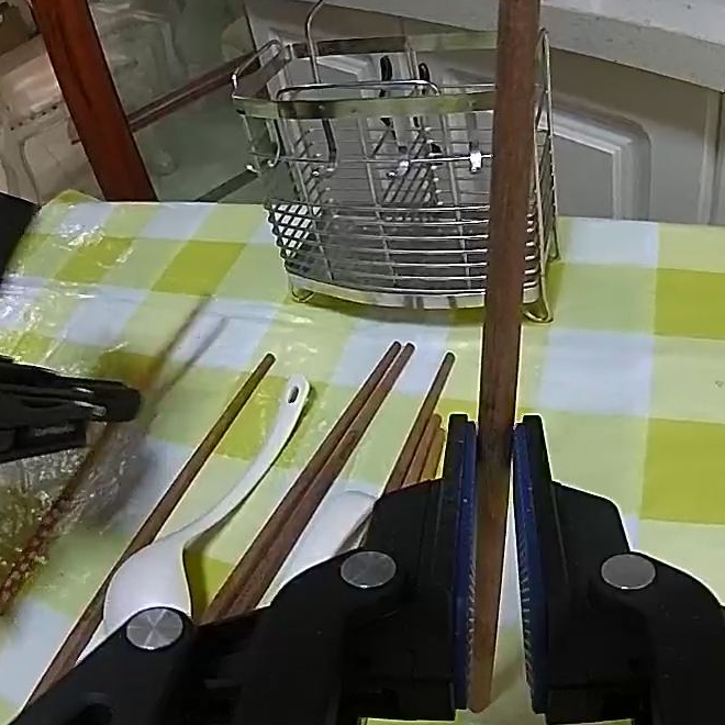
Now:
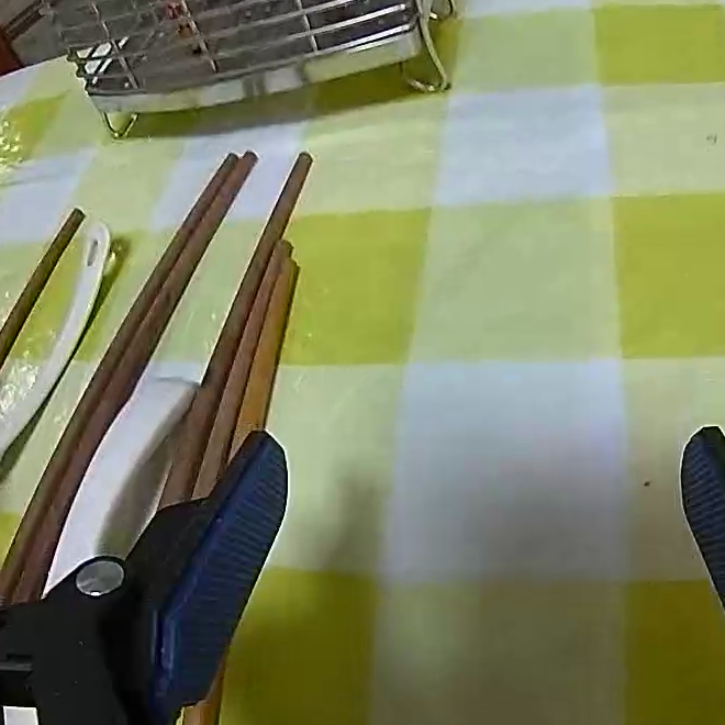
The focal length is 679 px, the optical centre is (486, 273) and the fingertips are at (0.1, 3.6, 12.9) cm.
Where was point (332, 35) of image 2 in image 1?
[480, 282]
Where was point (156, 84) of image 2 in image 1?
[346, 281]
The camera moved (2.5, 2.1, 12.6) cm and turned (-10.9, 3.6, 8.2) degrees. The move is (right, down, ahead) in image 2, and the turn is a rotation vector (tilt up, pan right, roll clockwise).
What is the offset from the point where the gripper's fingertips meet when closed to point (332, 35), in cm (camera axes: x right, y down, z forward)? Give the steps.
Same point in image 1: (480, 282)
Lens distortion: too large to triangulate
Estimated depth ~ 22.4 cm
Right of the camera ~ -5.4 cm
Down from the camera ~ -8.3 cm
From the fingertips = (right, down, depth) - fingertips = (-5.4, -8.3, 22.4) - (0.1, 3.6, 12.9) = (-5.5, -11.9, 9.5) cm
Would the fingertips close on that exact spot? no
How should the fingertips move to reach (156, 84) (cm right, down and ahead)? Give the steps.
Same point in image 1: (346, 281)
Lens distortion: too large to triangulate
Estimated depth ~ 23.9 cm
Right of the camera ~ -13.1 cm
Down from the camera ~ -7.5 cm
From the fingertips = (right, down, depth) - fingertips = (-13.1, -7.5, 23.9) - (0.1, 3.6, 12.9) = (-13.2, -11.1, 11.0) cm
Would the fingertips close on that exact spot? no
